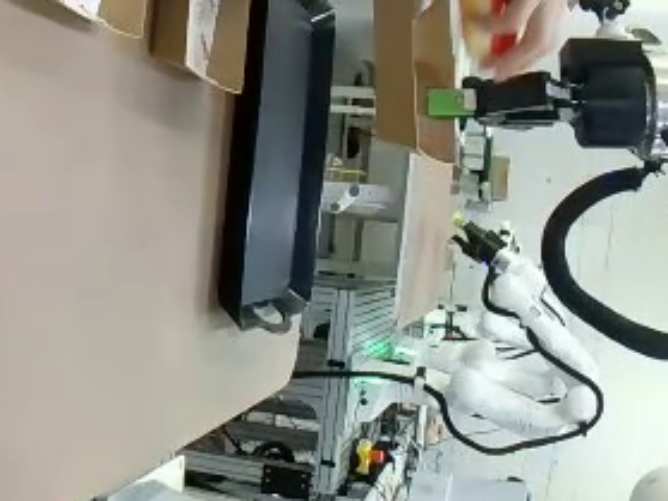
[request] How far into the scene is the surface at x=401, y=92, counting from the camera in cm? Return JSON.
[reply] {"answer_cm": 60.6}
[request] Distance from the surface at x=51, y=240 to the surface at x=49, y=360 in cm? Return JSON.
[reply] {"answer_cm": 7.8}
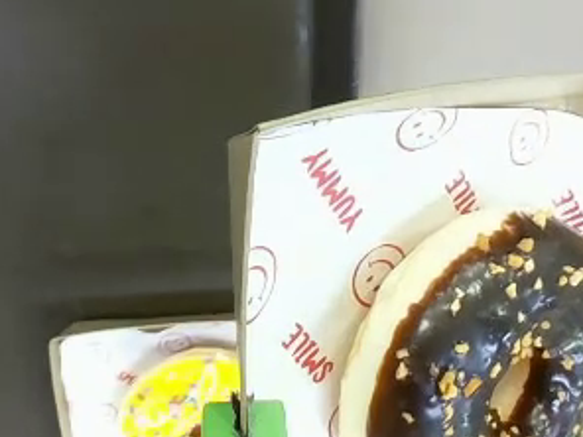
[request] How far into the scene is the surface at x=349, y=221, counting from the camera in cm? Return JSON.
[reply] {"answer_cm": 15.3}
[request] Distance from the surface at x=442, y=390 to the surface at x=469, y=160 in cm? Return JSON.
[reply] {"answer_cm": 5.4}
